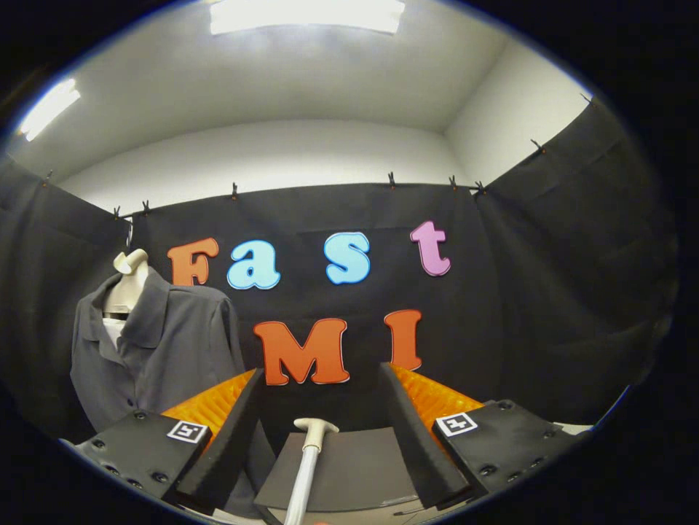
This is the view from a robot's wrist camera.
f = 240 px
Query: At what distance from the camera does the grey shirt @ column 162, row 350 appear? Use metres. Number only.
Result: 0.260
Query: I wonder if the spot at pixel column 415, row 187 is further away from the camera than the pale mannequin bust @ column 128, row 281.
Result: yes
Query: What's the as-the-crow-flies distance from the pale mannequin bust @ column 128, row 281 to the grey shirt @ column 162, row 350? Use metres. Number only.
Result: 0.185
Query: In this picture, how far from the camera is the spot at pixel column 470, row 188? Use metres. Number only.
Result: 1.263
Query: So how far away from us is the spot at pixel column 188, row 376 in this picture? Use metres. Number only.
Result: 0.254
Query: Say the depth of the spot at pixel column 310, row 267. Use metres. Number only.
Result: 1.009
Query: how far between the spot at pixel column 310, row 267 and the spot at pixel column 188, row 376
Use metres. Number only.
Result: 0.777
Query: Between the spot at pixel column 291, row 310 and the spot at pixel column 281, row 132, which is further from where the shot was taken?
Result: spot at pixel column 281, row 132
